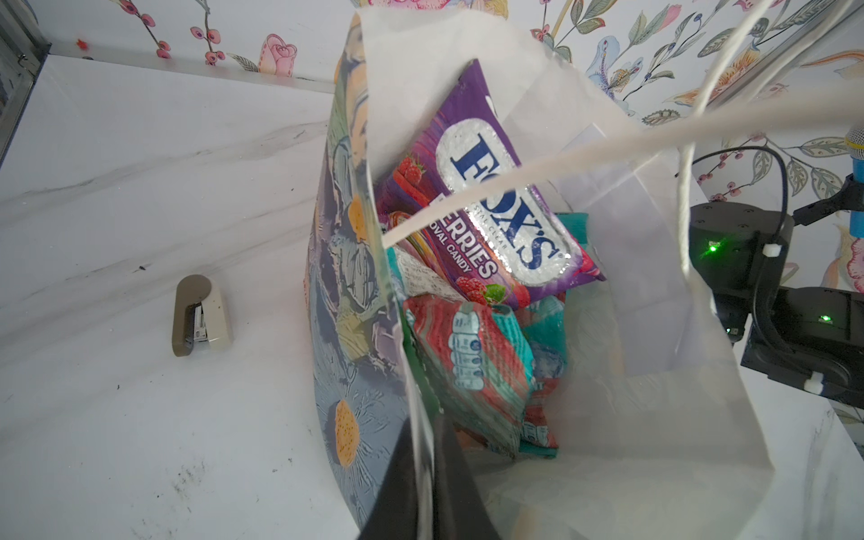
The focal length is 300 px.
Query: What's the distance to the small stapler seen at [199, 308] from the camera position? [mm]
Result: 274 millimetres
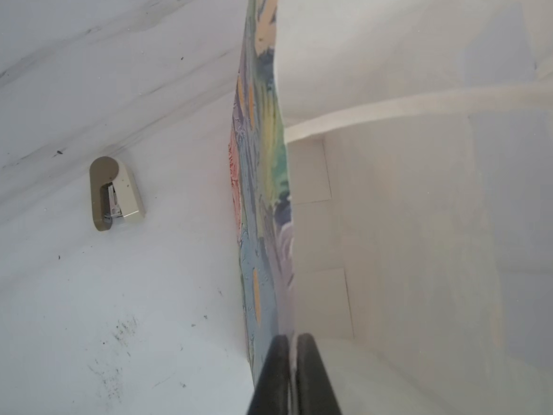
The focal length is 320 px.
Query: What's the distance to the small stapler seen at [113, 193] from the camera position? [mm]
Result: 314 millimetres
